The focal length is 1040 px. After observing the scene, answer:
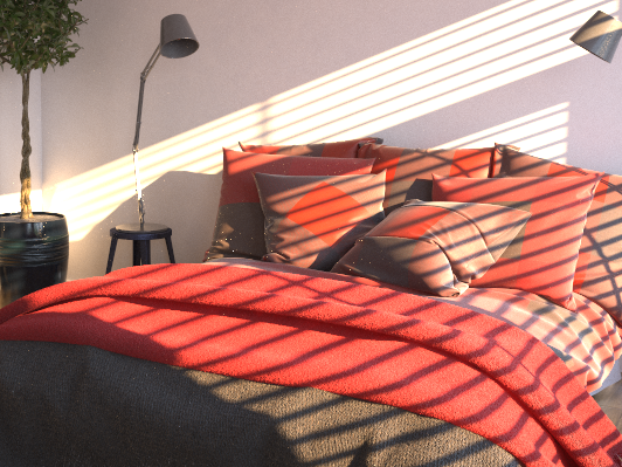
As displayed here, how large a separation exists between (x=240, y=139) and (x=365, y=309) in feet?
8.29

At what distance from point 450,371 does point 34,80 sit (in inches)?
152

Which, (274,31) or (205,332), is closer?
(205,332)

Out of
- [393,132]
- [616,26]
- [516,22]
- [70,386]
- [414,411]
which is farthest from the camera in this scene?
[393,132]

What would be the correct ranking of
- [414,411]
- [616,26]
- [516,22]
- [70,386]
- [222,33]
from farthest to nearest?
[222,33] → [516,22] → [616,26] → [70,386] → [414,411]

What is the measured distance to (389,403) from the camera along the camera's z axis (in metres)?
2.91

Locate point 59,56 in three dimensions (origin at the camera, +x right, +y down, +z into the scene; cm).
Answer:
(-131, -92, 533)

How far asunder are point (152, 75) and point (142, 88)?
32cm

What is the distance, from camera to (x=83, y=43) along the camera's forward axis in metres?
5.90

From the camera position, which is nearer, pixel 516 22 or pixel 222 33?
pixel 516 22

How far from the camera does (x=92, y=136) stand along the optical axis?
19.6 feet

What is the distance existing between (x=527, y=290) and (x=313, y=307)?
3.99 ft

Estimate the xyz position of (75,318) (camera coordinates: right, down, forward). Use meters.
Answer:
(-0.79, 0.29, 3.45)

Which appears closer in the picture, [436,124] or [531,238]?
[531,238]

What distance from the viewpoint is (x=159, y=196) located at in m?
5.82

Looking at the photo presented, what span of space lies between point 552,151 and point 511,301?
1126 millimetres

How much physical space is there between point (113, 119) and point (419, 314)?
303 cm

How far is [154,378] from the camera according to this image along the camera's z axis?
3206 millimetres

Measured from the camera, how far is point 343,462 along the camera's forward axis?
2889mm

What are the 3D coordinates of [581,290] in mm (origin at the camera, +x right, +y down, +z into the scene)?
(1113, 235, 4305)

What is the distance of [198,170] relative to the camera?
569cm

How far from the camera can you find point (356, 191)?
4621 millimetres

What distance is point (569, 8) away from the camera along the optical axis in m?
4.72
